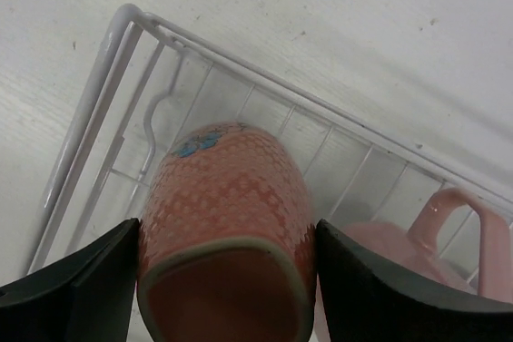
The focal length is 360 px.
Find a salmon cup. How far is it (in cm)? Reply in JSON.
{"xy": [222, 227], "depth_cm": 10.5}
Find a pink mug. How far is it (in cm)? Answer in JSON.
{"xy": [427, 223], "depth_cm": 19.8}
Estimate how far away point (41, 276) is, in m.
0.09
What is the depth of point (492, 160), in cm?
25.7
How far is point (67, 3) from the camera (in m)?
0.23
